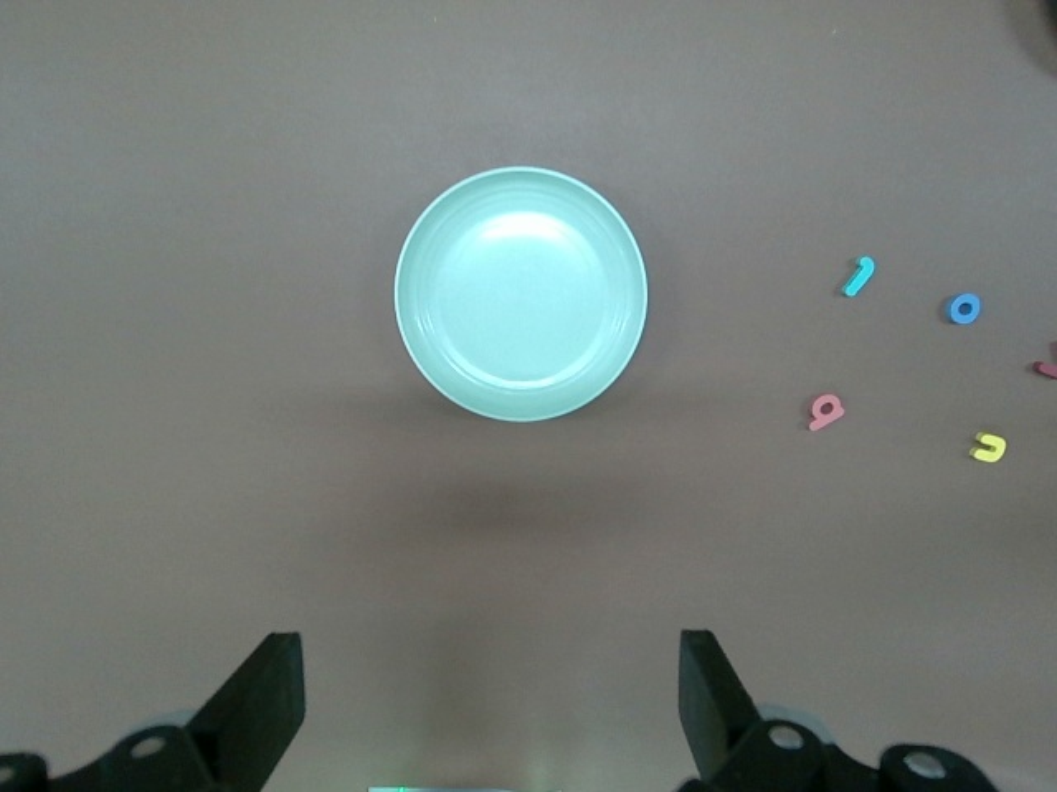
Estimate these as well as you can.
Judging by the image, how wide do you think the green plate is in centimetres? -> 19.8
